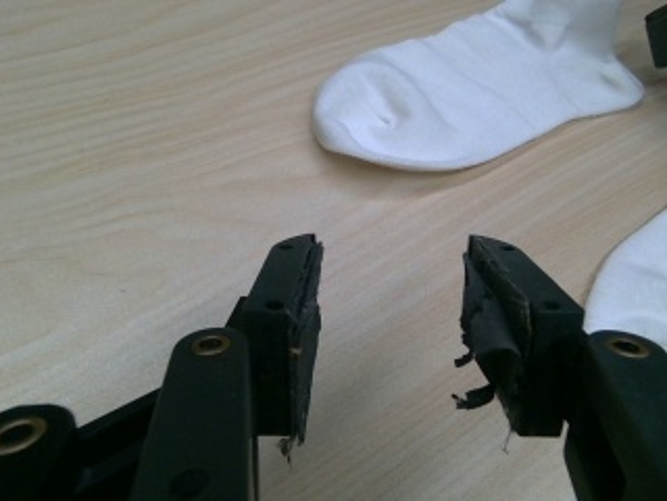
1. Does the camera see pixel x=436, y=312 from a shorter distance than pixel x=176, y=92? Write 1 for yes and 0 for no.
1
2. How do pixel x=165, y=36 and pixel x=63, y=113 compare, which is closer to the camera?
pixel x=63, y=113
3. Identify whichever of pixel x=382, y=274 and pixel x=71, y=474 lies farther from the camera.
pixel x=382, y=274
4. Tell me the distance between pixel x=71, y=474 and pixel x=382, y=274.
11.3 centimeters
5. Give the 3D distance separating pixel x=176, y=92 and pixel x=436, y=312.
13.6 centimeters
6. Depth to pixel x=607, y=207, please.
18.5 centimeters
